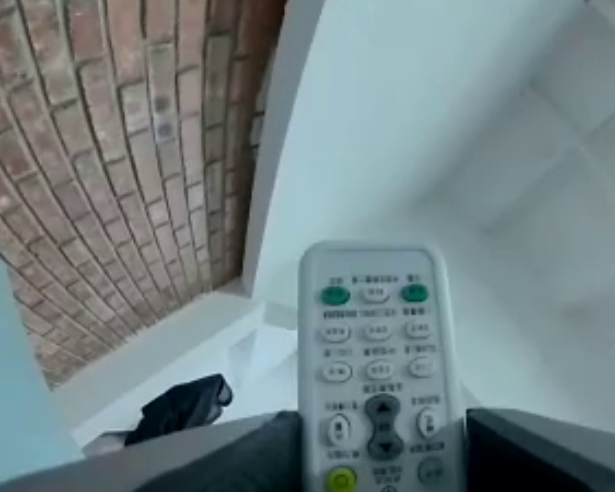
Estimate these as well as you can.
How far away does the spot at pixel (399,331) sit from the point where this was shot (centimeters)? 8.7
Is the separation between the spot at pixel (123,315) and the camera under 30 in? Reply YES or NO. NO.
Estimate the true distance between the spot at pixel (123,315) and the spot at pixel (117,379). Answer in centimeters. 35.3
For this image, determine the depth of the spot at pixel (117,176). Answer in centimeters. 71.2
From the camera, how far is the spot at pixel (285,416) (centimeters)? 8.4
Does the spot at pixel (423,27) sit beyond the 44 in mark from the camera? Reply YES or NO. NO.
